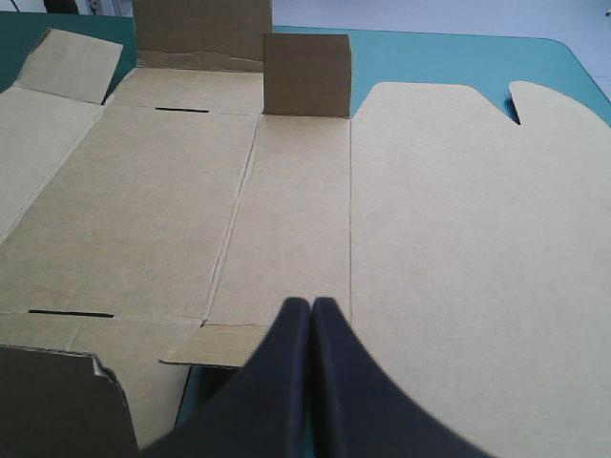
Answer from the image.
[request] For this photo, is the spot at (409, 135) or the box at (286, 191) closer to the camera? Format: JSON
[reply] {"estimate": "box at (286, 191)"}
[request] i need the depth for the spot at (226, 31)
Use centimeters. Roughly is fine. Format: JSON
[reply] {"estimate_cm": 56}
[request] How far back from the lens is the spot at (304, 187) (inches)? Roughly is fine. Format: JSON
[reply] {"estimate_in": 17}
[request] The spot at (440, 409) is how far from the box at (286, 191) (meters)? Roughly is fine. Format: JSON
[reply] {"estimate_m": 0.22}
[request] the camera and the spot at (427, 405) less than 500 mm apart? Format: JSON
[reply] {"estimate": true}
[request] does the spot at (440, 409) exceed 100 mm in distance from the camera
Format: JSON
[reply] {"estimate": true}
